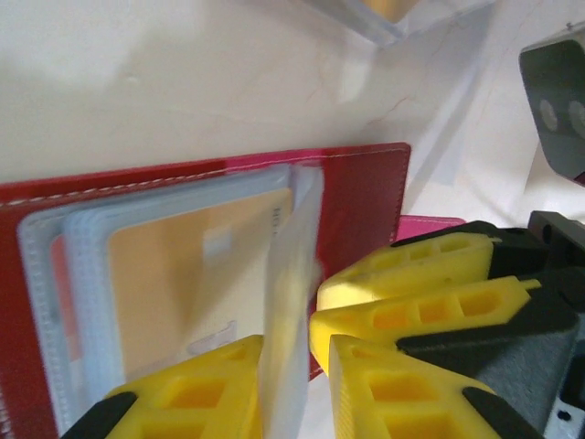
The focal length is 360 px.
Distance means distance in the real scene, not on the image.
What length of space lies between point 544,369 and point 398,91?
120 millimetres

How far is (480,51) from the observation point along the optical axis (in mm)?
224

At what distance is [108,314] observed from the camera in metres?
0.072

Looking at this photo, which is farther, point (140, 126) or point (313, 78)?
point (313, 78)

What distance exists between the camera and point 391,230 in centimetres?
17.8

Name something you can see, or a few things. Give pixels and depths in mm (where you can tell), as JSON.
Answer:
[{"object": "tan credit card", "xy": [173, 283], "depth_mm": 82}, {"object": "clear pocket leaf", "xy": [288, 274]}]

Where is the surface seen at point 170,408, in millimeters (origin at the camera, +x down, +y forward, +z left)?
(33, 61, 21)

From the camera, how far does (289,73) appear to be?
0.106 m

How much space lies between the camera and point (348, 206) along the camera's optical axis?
0.466ft

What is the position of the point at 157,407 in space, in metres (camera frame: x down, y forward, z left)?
(0.032, 0.061, 0.023)

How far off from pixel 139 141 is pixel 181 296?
37 millimetres

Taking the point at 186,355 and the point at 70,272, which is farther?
the point at 186,355

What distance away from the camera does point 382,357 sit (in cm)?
7.6

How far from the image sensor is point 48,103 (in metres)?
0.064

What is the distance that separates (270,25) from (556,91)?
8.8cm

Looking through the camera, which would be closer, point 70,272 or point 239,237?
point 70,272

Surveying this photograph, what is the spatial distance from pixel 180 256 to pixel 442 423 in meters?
0.061

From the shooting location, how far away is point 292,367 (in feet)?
0.433
